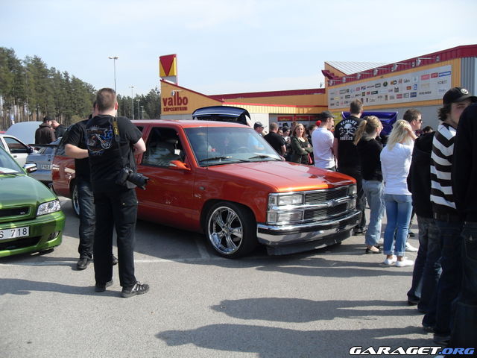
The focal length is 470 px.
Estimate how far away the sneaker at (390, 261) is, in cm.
528.3
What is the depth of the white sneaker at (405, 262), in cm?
519.9
